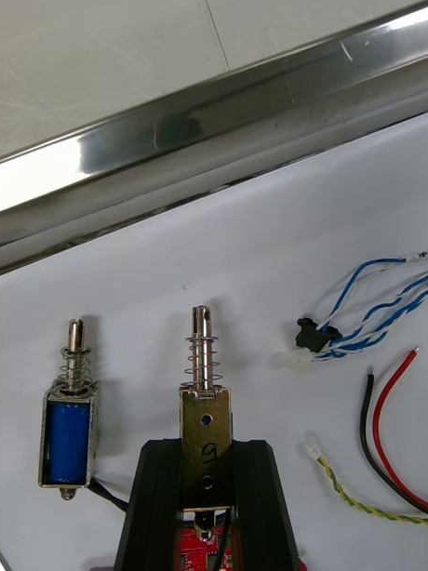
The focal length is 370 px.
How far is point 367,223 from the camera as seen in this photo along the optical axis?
11.9cm

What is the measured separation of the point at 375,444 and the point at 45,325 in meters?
0.12

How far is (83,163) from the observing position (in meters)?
0.08

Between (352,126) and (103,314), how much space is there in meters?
0.10

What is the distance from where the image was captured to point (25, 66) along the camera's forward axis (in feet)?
0.34

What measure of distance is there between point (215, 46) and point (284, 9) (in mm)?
23

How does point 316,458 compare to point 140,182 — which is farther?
point 316,458

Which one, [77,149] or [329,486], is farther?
[329,486]

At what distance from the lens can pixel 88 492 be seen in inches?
5.16

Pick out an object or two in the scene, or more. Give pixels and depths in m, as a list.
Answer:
- metal tray [227, 130]: 0.083 m
- round red circuit board [191, 555]: 0.136 m

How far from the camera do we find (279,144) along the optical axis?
0.10m

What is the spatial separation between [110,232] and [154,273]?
1.9 centimetres

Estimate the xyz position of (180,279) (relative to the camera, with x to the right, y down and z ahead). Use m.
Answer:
(-0.011, -0.002, 0.118)

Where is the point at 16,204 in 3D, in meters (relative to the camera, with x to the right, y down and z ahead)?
(-0.045, -0.019, 0.082)

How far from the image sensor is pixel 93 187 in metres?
0.08

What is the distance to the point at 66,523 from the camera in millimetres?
133

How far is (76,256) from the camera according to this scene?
11.4cm

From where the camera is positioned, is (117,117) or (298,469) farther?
(298,469)
